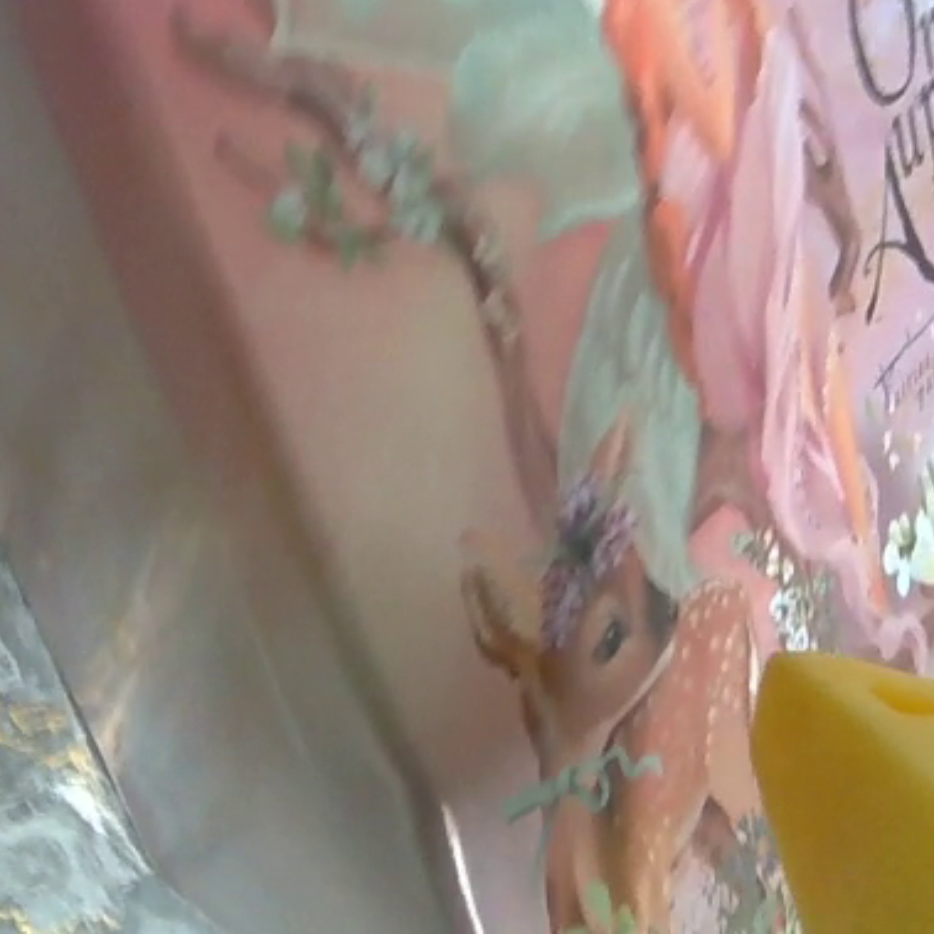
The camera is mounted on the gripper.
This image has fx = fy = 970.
Along the direction of approach, how far does the pink illustrated box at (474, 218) lie ahead of the tips? 1.5 cm
How far must the end effector travel sideways and vertically to aim directly at the pink illustrated box? Right by 1.1 cm; up by 4.4 cm
